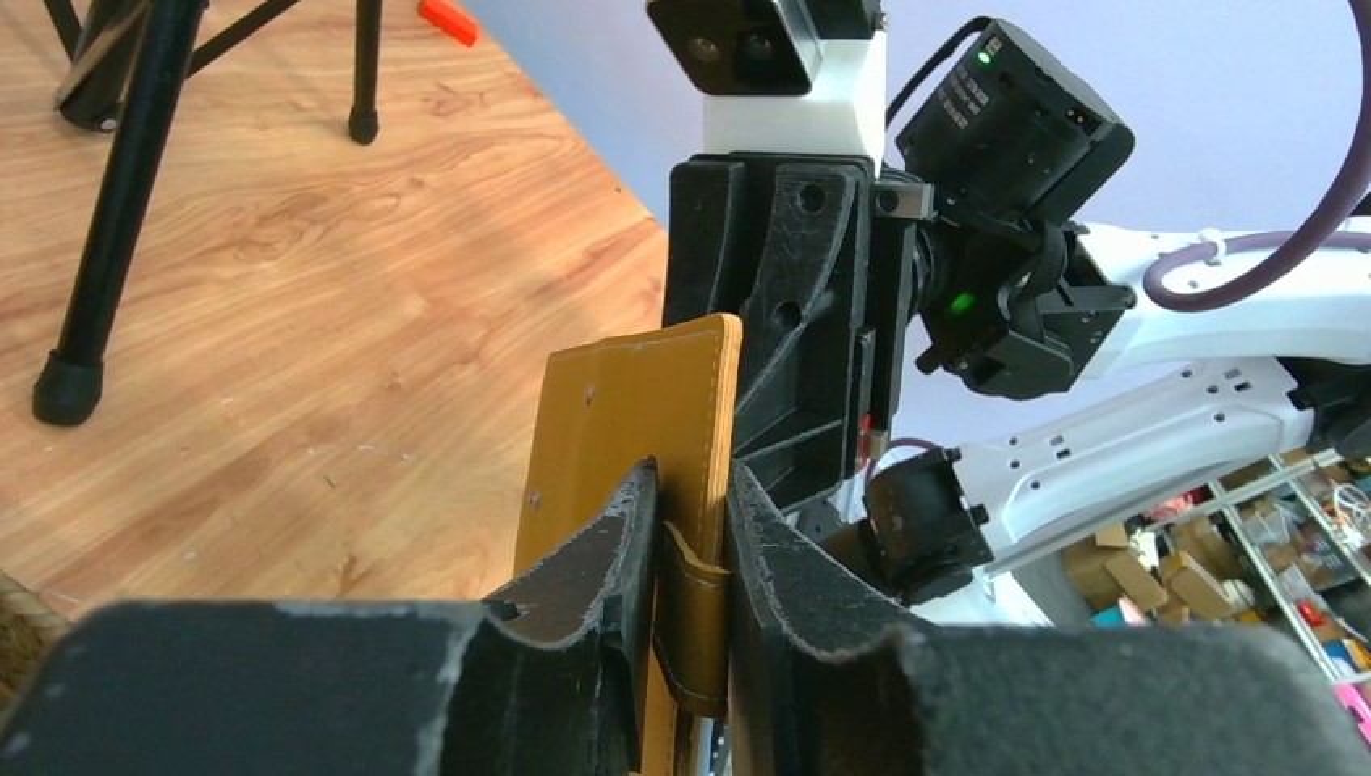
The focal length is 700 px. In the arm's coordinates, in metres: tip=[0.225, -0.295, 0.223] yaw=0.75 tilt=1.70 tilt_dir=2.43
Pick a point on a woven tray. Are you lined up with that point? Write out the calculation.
Woven tray: at (36, 626)
Where the gripper would land if lowered vertically: (318, 767)
Gap right in the image ≈ -0.095 m
Gap up in the image ≈ -0.007 m, ignoring height (the point only appears above the landing spot because of the viewpoint)
Image right, in the arm's axes = (cos(yaw), sin(yaw)) = (cos(0.75), sin(0.75)) = (0.732, 0.682)
Image up, in the arm's axes = (-sin(yaw), cos(yaw)) = (-0.682, 0.732)
Move = gap right × image right + gap up × image up = -0.095 × (0.732, 0.682) + (-0.007) × (-0.682, 0.732) = (-0.065, -0.070) m
Target = tip + move = (0.225, -0.295) + (-0.065, -0.070) = (0.160, -0.365) m
Length of the move = √((-0.065)² + (-0.070)²) = 0.096 m
Lined up (within 0.02 m)? 0.096 ≥ 0.02, so no
